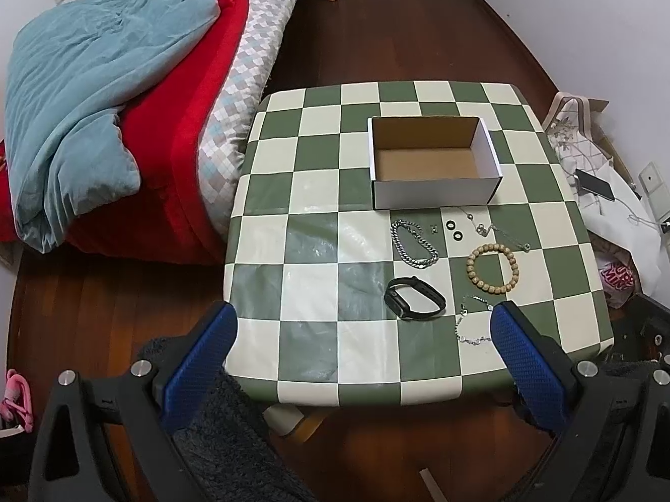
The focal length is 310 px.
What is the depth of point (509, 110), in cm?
54.8
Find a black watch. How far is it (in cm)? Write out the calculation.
Location: (394, 301)
Edge pixels: (401, 318), (425, 282)
Size in the image = sqrt((425 - 401)**2 + (318 - 282)**2) = 43 px
True size ~ 5.4 cm
Distance from the camera = focal length * true size / size in the image = 310 * 5.4 / 43 = 38.9 cm
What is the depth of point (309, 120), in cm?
54.9
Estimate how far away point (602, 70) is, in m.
0.795
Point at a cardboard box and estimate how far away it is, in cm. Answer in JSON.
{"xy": [425, 160], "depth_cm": 48.6}
